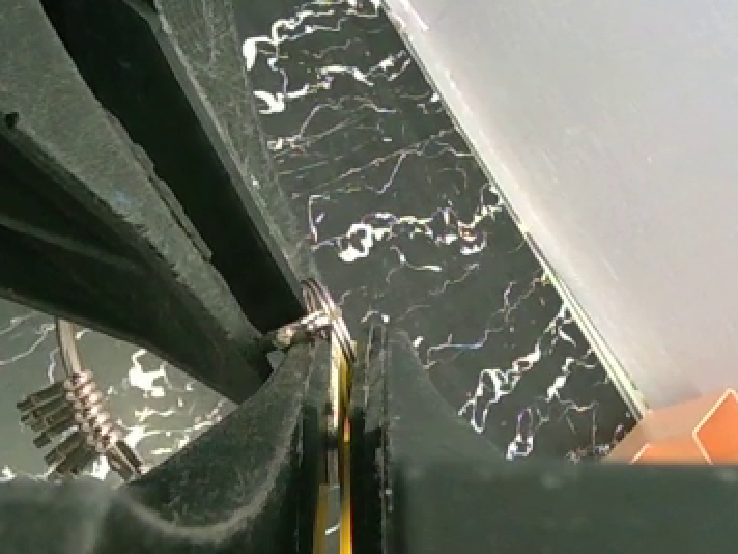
Which one's further back, point (722, 455) or point (42, 142)?
point (722, 455)
Between point (197, 503) and point (280, 229), what's the distance? Round it.
8 centimeters
Which is closest to the camera between point (280, 229) and point (697, 229)?
point (280, 229)
Say which is more distant from the camera: point (365, 92) or point (197, 503).
point (365, 92)
Compute the depth of point (564, 299) in camera coordinates. Round it.
75 centimeters
I want to know how far point (564, 299) is from point (365, 92). Round it.
26 centimeters
